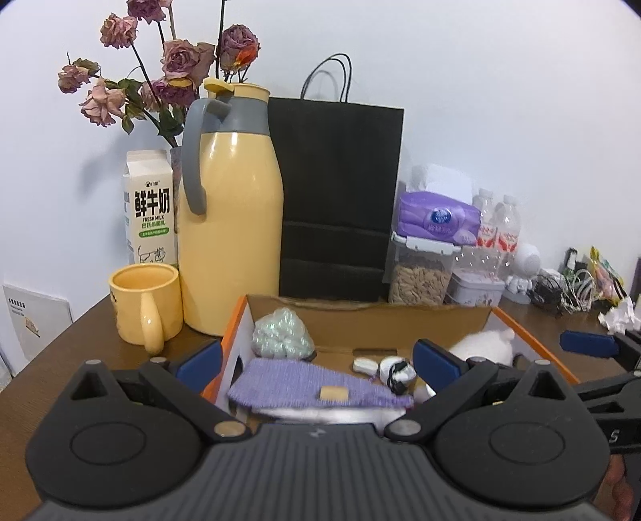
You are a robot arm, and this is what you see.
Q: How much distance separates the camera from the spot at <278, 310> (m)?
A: 0.314 meters
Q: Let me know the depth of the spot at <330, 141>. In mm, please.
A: 432 millimeters
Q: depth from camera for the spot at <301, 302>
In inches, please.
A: 13.1 inches
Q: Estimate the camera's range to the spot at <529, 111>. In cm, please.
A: 48.6 centimeters
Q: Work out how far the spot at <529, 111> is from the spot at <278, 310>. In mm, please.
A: 686 millimeters
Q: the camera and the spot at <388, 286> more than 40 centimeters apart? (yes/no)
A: yes
